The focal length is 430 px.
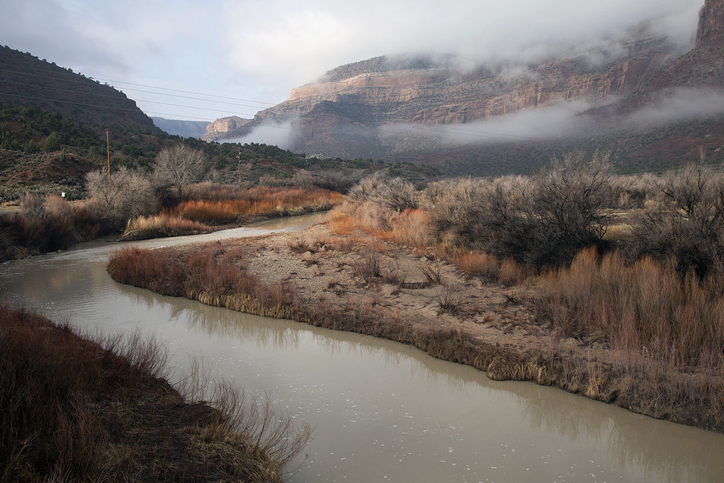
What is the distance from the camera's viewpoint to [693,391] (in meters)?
5.89

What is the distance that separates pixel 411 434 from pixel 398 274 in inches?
266

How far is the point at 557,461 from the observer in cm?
515

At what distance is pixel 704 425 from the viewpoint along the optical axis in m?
5.62

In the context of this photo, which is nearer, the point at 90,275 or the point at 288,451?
the point at 288,451

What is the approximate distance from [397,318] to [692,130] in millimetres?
60238

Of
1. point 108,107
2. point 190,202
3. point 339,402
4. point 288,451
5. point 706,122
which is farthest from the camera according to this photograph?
point 108,107

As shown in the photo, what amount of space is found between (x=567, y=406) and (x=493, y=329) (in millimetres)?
2371

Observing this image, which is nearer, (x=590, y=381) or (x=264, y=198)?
(x=590, y=381)

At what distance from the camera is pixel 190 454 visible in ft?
13.7

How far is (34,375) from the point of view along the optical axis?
4449 millimetres

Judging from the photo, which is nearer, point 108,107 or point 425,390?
point 425,390

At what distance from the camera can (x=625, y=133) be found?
206ft

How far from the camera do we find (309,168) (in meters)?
67.9

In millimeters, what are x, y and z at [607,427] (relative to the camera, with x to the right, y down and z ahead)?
(3357, 2533, 5879)

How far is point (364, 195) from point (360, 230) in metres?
11.3

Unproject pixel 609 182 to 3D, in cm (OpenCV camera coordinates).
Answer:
(864, -205, 1502)

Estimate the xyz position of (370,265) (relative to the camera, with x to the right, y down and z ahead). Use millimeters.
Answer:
(252, 703, 12383)

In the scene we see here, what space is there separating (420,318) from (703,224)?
592 centimetres

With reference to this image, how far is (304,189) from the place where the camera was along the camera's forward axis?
46344 millimetres

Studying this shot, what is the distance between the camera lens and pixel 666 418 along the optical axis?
5.89 metres

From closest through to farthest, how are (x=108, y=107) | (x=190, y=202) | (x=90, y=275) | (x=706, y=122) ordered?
(x=90, y=275) → (x=190, y=202) → (x=706, y=122) → (x=108, y=107)

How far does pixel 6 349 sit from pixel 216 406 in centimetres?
230
